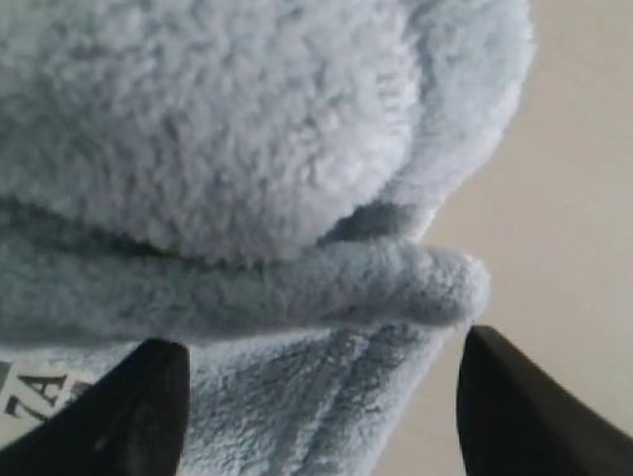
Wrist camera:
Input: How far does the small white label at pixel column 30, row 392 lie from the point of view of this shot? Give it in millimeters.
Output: I'd estimate 148 mm.
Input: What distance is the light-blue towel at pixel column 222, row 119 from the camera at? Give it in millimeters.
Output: It's 79 mm away.
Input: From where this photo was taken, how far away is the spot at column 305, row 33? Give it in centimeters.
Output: 7.6 cm.
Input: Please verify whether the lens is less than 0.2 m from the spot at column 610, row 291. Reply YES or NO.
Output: YES
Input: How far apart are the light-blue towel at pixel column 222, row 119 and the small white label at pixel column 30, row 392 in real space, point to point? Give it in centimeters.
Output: 10.1 cm or so.
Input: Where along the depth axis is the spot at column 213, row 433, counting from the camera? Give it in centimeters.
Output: Around 15.1 cm.
